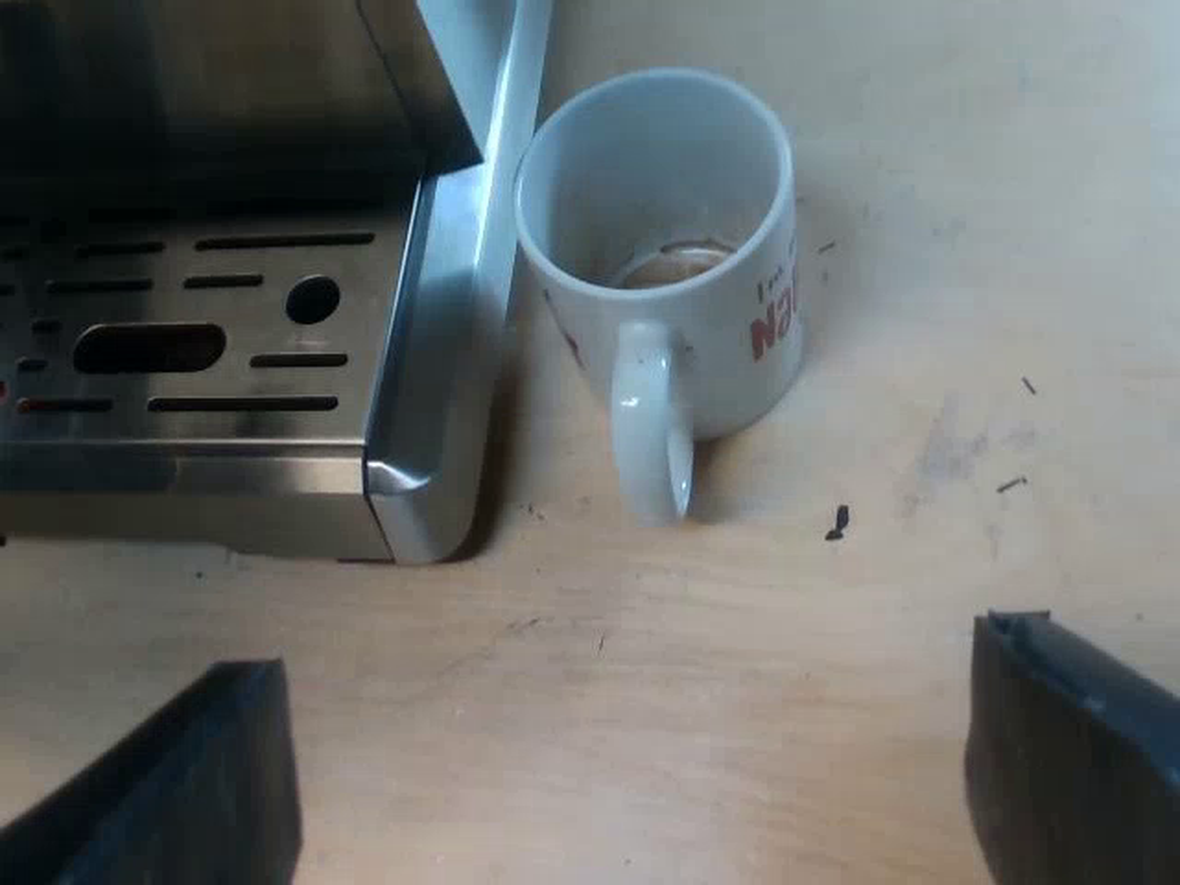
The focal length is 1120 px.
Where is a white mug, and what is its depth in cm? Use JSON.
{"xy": [666, 155], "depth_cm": 36.1}
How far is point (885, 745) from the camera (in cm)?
33.7
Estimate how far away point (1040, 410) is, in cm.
37.3
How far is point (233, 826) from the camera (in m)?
0.094
